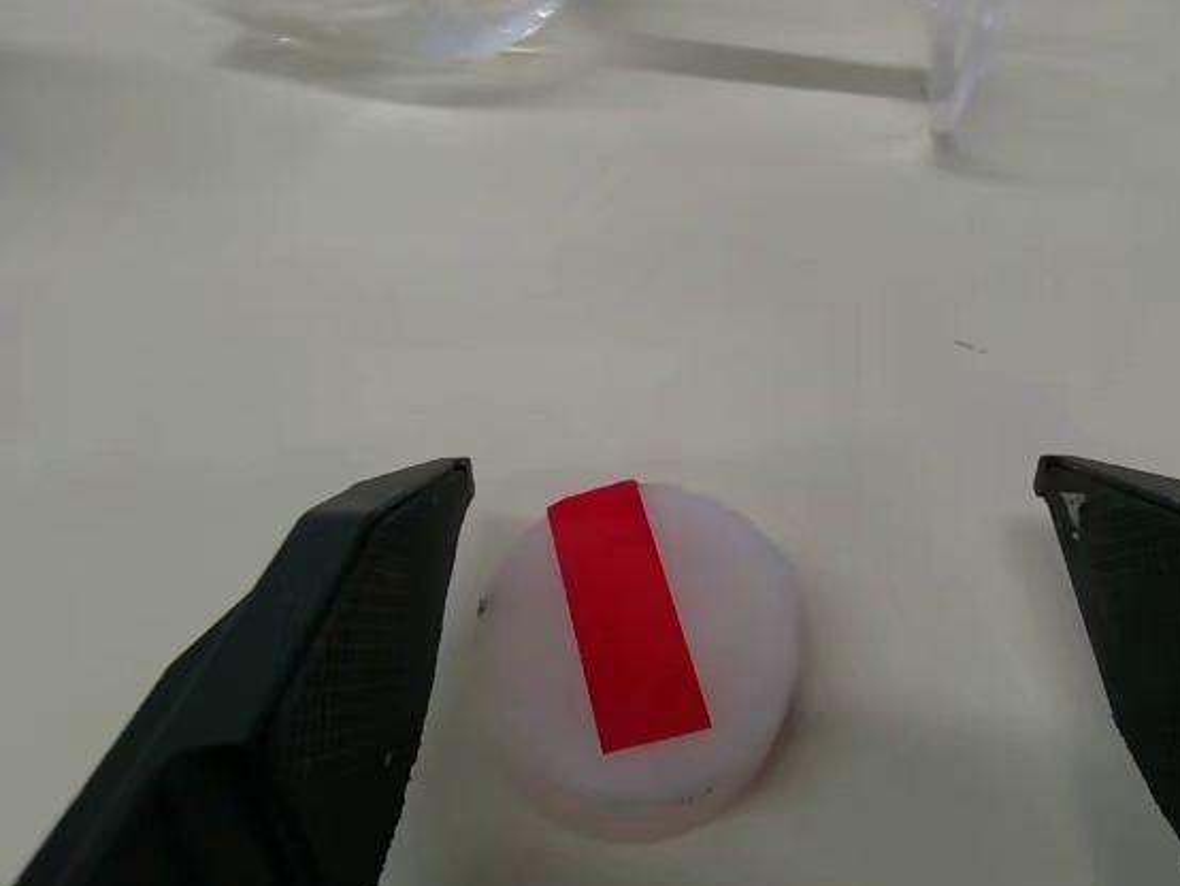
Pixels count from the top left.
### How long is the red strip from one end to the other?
2.9cm

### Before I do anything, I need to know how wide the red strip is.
1.1cm

